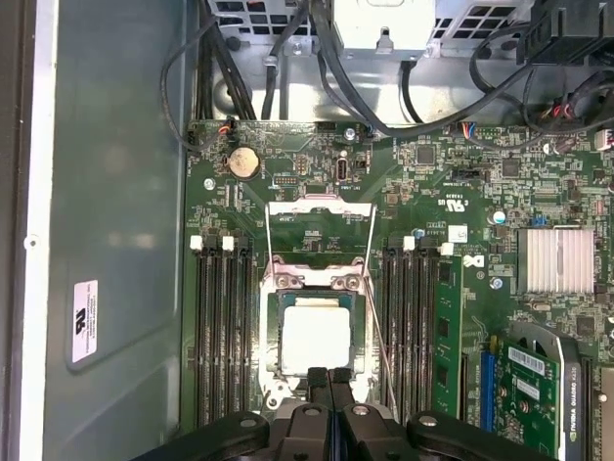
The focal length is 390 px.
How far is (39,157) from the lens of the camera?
0.377 ft

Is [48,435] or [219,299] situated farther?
[219,299]

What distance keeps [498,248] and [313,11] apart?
0.19m

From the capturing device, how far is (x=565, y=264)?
0.25 metres

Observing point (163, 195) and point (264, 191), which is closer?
point (163, 195)

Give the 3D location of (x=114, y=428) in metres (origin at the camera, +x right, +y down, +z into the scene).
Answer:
(-0.090, 0.092, 0.179)

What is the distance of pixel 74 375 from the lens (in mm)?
146

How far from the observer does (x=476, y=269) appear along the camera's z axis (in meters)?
0.26

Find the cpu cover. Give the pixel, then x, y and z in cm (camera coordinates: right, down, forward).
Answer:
[319, 205], at (0.8, -1.7, 26.1)

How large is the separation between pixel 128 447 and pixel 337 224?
0.17m

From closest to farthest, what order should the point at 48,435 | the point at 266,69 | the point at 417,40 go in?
the point at 48,435 < the point at 417,40 < the point at 266,69

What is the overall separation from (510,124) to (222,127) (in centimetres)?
20.2

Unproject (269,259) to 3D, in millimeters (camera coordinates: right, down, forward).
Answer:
(-25, 19, 257)

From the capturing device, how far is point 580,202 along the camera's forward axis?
0.26 meters

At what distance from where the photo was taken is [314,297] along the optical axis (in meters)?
0.26

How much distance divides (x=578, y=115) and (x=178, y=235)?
284mm

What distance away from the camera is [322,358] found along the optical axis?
0.25 m

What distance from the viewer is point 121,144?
0.18 meters
